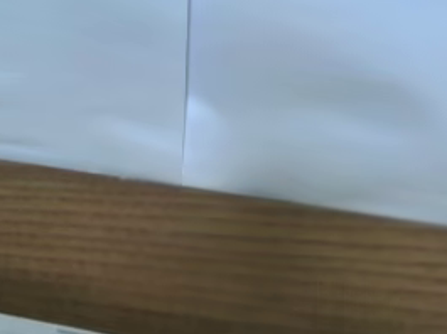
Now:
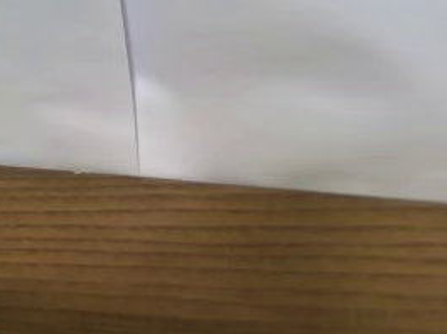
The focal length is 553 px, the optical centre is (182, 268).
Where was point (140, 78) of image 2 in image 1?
[191, 99]
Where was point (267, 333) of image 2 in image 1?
out of view
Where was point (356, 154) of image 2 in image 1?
[383, 179]
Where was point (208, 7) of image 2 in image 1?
[263, 43]
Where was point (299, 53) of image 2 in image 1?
[341, 87]
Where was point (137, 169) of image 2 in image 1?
[179, 179]
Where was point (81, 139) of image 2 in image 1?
[131, 148]
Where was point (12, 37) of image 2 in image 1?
[81, 56]
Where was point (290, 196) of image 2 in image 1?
[318, 212]
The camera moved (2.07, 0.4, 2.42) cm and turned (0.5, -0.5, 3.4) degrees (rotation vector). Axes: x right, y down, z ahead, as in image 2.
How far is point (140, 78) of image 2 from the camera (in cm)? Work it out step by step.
Match in image 1: (191, 99)
Lens distortion: small
With the camera's turn undone = (191, 99) rotated by (-0.5, 0.5, -3.4) degrees = (186, 104)
Parallax in x = 186 − 140 = 46 px
Pixels from centre = 186 − 182 = 4 px
Depth = (focal length × move right − pixels from centre × move ahead) / parallax = (553 × 2.07 − 4 × 2.42) / 46 = (1144.71 − 9.68) / 46 = 1135.03 / 46 = 24.7 cm
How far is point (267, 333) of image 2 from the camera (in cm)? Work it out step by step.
Match in image 1: out of view, so can't triangulate
Depth ≈ 23.7 cm
